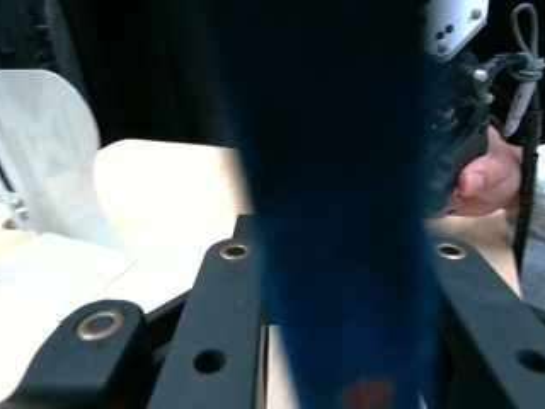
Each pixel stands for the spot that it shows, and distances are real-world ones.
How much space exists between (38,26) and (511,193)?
2.39 m

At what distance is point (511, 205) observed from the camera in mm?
286

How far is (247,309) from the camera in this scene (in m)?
0.06

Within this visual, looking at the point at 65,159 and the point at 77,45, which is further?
the point at 77,45

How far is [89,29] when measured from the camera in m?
1.44

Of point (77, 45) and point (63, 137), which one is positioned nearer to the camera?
point (63, 137)

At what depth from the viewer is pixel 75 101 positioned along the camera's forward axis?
30.2 cm

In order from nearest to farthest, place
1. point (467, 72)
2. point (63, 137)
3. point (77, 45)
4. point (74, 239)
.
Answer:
point (467, 72), point (63, 137), point (74, 239), point (77, 45)

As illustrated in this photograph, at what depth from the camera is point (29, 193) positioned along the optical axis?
0.39 meters

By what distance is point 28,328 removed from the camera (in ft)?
0.97

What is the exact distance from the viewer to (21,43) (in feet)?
6.75

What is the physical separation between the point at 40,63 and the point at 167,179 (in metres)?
2.09

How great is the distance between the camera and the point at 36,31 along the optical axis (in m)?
1.99

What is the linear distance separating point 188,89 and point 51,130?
1131mm

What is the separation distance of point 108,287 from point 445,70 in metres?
0.31

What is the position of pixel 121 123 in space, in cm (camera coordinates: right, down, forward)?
(-62.1, -33.6, 156.9)

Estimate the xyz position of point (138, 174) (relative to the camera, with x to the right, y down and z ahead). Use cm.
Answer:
(-18.8, -4.2, 53.5)

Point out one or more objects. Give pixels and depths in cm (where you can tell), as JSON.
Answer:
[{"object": "white metal bookend rack", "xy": [26, 162], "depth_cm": 36.7}, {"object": "dark blue book", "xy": [334, 196]}, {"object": "pale wooden table", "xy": [164, 196], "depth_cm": 47.0}]
